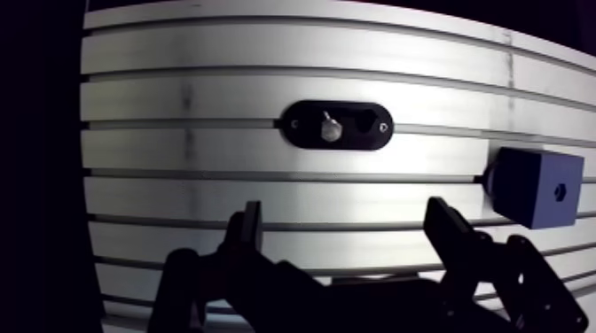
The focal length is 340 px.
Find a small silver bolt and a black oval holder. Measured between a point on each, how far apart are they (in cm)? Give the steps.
Small silver bolt: pixel (330, 129), depth ≈ 26.4 cm
Black oval holder: pixel (355, 142), depth ≈ 30.7 cm
Gap across the image ≈ 2.9 cm
Depth gap = 30.7 - 26.4 = 4.3 cm
Total distance = √(gap across the image² + depth gap²) = √(2.9² + 4.3²) = 5.2 cm
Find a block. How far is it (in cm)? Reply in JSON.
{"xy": [537, 188], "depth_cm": 26.0}
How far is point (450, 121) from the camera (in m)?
0.32
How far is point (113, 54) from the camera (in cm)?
30.0
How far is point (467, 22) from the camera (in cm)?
30.0
